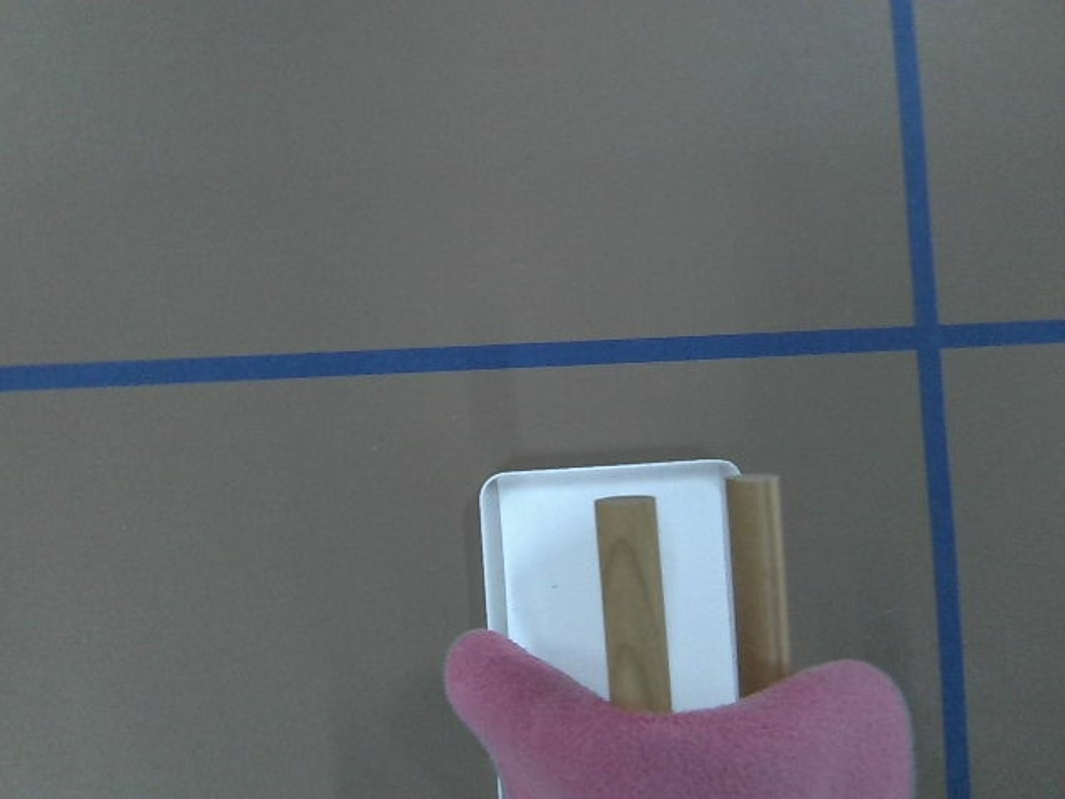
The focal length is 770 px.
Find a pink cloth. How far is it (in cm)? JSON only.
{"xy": [826, 733], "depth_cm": 19.6}
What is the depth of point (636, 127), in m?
0.32
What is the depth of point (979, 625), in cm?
32.4
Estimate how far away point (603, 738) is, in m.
0.18
